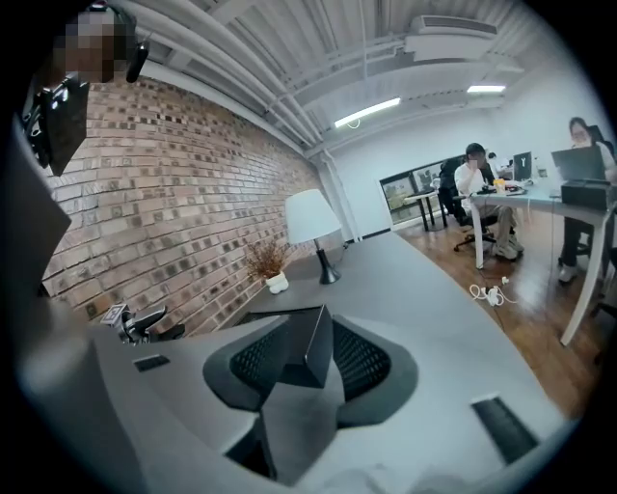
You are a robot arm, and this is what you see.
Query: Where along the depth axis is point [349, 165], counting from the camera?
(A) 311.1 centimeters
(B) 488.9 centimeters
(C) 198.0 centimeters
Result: (A)
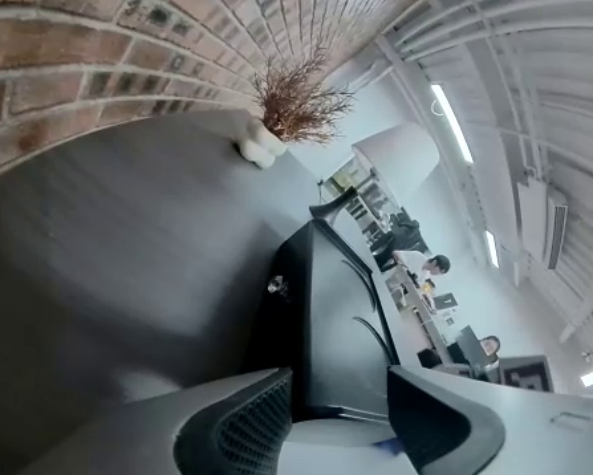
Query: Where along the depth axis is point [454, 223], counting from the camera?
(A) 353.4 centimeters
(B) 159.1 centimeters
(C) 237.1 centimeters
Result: (A)
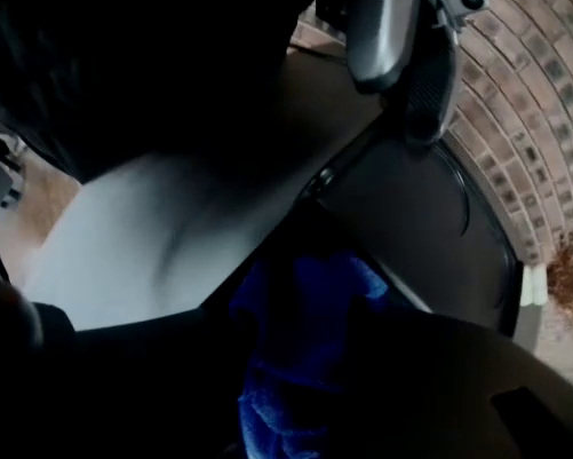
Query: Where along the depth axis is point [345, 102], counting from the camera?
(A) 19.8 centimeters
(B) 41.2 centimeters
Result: (A)
